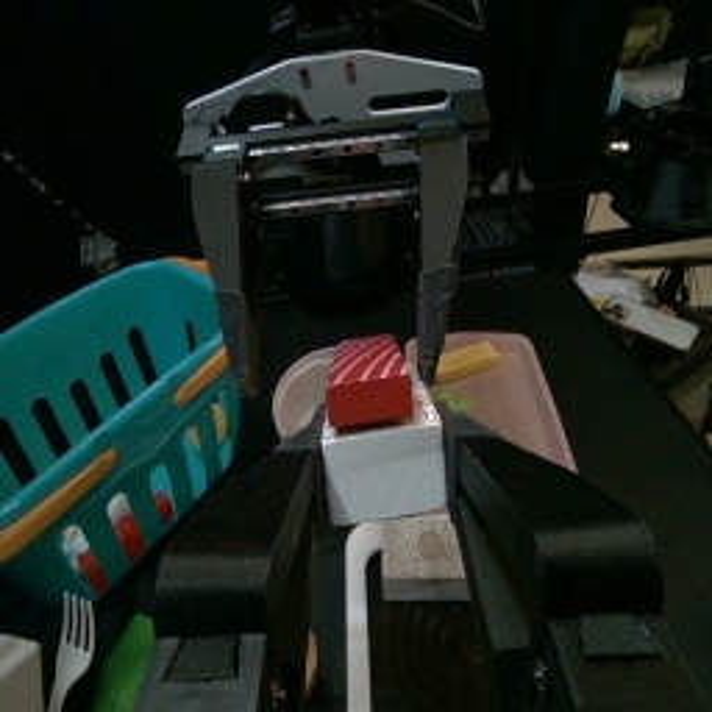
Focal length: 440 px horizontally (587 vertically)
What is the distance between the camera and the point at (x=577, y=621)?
2.8 inches

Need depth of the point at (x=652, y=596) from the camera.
2.7 inches

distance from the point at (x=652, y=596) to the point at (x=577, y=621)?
0.5 inches

